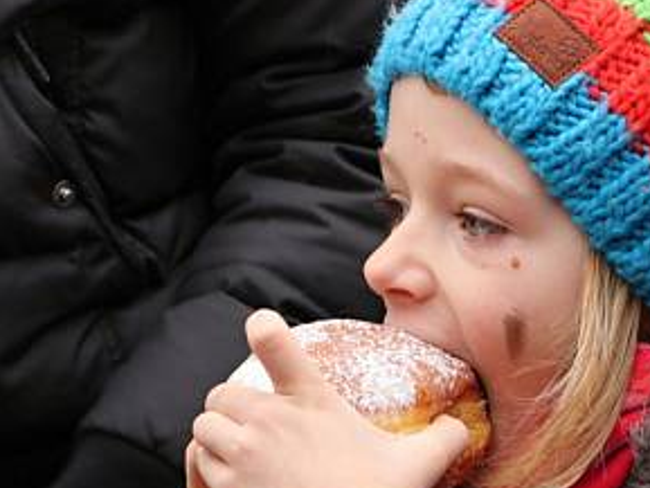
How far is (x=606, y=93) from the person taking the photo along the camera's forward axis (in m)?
1.65

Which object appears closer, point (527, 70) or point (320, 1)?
point (527, 70)

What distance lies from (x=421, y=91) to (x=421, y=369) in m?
0.23

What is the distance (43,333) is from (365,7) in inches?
16.5

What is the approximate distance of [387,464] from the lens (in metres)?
1.58

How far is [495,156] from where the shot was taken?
5.48ft

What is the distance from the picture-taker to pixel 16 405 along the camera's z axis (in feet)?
6.35

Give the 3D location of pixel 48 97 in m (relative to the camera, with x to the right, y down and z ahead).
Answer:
(-0.25, -0.13, 1.94)

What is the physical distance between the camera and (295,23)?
6.50ft

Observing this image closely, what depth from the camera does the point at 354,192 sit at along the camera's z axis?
6.52 ft

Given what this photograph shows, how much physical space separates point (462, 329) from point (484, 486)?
0.44 feet

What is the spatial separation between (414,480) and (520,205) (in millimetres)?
238

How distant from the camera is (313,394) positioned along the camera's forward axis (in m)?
1.59

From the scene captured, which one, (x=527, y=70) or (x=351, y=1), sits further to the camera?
(x=351, y=1)

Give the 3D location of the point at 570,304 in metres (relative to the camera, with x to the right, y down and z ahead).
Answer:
(0.19, 0.05, 1.67)

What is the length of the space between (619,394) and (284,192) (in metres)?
0.44

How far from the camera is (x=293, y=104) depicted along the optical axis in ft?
6.57

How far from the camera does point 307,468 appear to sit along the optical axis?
5.13 feet

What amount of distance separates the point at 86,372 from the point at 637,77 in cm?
61

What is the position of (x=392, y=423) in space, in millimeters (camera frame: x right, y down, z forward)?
(51, 136, 1607)
